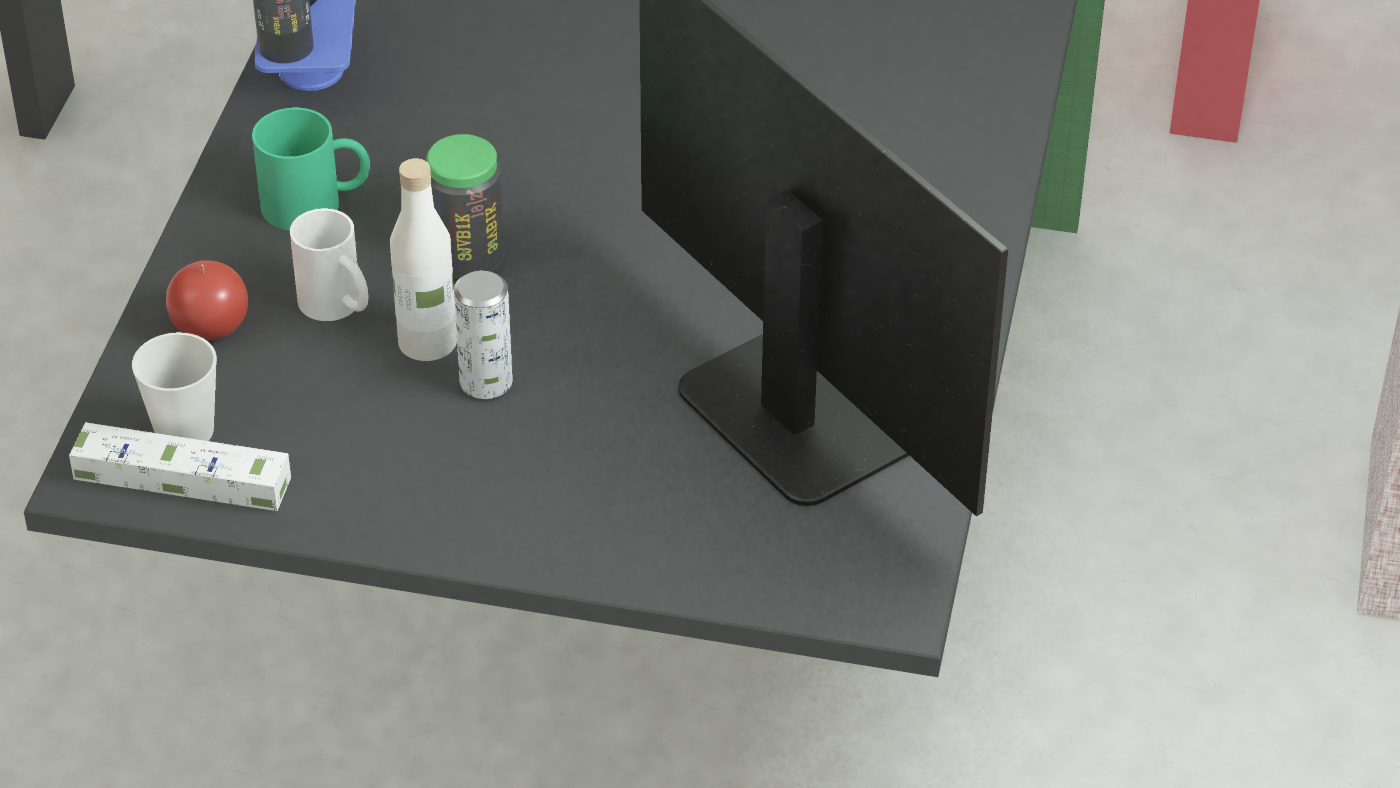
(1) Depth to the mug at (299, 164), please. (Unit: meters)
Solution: 3.35
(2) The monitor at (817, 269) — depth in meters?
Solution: 3.05
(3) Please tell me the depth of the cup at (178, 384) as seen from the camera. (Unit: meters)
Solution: 3.20
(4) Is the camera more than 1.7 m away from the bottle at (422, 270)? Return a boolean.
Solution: true
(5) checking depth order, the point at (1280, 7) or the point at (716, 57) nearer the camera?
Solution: point at (716, 57)
